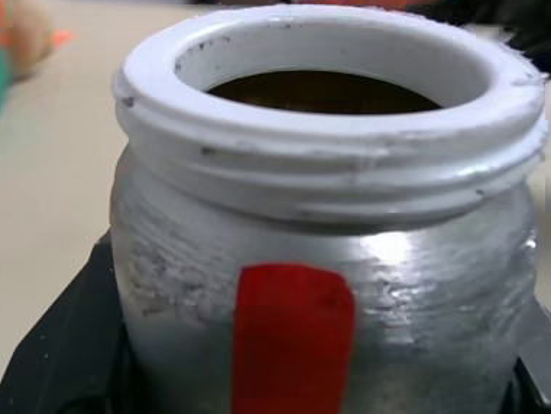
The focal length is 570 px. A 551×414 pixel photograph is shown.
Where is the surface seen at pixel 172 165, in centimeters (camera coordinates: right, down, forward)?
(-1.0, -0.4, 5.5)

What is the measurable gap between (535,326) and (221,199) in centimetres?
4.2

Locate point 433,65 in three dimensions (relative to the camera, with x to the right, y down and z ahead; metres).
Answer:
(0.019, -0.017, 0.068)

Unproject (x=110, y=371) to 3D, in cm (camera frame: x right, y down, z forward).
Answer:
(-1.8, 1.8, 6.0)

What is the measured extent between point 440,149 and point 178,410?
39mm

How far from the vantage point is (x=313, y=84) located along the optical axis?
7.4 centimetres

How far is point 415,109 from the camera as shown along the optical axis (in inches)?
2.80

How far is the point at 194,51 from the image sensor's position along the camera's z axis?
0.065 m

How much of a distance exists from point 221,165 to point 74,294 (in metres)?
0.030

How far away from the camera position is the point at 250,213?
0.053m

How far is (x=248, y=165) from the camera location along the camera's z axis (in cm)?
5.1

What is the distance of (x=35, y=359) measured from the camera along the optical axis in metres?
0.061

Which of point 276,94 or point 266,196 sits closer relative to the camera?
point 266,196

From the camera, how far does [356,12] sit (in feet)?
0.236

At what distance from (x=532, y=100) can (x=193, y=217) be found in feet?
0.117

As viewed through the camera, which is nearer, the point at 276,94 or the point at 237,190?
the point at 237,190

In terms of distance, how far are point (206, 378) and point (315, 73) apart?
4.0cm

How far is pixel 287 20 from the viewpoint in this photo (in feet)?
0.227

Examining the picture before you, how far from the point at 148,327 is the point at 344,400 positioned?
21 millimetres

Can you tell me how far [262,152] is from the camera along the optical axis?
0.051m
